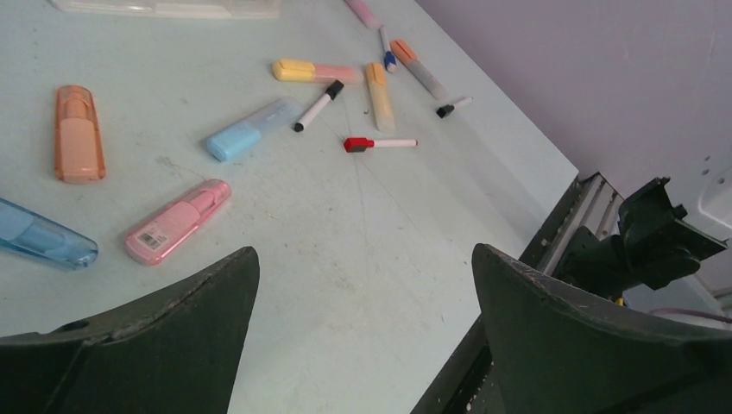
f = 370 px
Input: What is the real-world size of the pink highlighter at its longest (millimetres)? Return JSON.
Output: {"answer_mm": 83}
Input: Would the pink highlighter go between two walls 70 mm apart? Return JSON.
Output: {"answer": true}
